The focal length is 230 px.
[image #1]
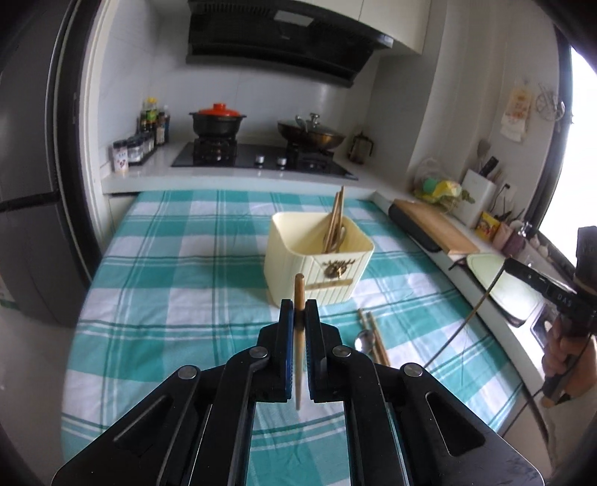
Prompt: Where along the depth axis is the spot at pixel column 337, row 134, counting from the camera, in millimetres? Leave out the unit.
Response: 904

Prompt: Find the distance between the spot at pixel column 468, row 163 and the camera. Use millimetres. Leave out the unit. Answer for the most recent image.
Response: 823

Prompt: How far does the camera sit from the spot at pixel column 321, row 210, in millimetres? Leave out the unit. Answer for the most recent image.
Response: 744

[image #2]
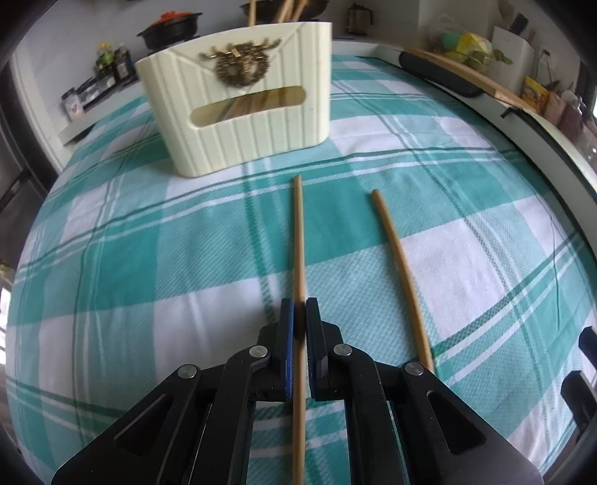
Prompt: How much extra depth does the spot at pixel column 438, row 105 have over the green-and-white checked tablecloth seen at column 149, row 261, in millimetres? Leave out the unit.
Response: 145

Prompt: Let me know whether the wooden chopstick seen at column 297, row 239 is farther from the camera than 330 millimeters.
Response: No.

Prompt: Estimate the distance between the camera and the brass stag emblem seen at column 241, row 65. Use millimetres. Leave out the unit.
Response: 125

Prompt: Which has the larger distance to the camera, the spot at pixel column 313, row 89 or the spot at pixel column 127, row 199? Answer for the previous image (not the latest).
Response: spot at pixel column 313, row 89

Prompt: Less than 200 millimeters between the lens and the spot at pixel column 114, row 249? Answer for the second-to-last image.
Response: No.

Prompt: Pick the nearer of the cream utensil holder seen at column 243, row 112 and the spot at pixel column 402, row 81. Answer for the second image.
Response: cream utensil holder seen at column 243, row 112

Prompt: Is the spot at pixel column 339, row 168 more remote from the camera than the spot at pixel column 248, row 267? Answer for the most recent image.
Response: Yes.

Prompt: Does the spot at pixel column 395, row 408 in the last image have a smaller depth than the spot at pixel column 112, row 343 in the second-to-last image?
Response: Yes.

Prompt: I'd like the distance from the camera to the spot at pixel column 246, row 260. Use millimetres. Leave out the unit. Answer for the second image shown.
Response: 145

